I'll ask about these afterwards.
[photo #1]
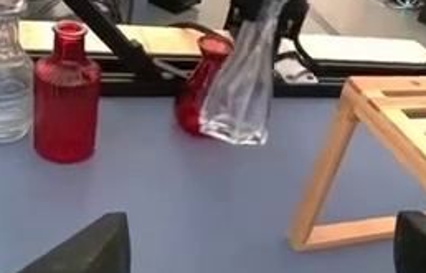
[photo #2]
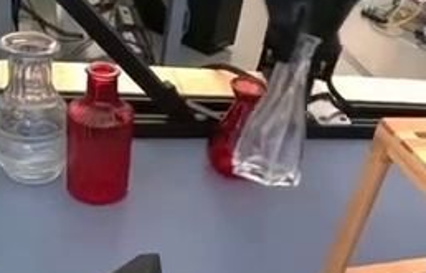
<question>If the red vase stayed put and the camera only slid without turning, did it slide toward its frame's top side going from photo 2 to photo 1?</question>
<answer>no</answer>
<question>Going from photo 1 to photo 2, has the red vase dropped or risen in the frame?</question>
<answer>dropped</answer>
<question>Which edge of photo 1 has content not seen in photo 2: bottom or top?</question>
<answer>bottom</answer>
